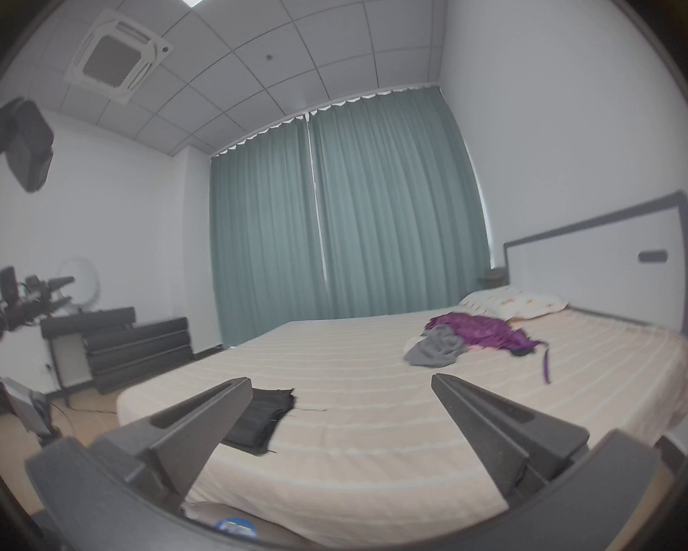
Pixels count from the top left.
Question: Please identify which of the point at (258, 331) and the point at (492, 376) is nearest the camera. Reply in plain English.
Answer: Between the point at (258, 331) and the point at (492, 376), the lens is nearest to the point at (492, 376).

Question: Pick the farther one: the point at (345, 419) or the point at (172, 289). Reply in plain English.
Answer: In terms of distance to the camera, between the point at (345, 419) and the point at (172, 289) the larger belongs to the point at (172, 289).

Question: What distance is there between the point at (429, 249) and the point at (492, 376) in m? Reply in plain English.
Answer: The distance of the point at (429, 249) from the point at (492, 376) is about 1.52 meters.

Question: If you stretched a string from the point at (368, 233) straight to the point at (345, 419), how long would it be in m? Reply in plain English.
Answer: Between the point at (368, 233) and the point at (345, 419), the distance is 1.73 meters.

Question: Tell me the distance between the point at (206, 317) and the point at (258, 331). Report lengths in m. Reply in plain English.
Answer: A straight line from the point at (206, 317) to the point at (258, 331) would be 0.76 meters long.

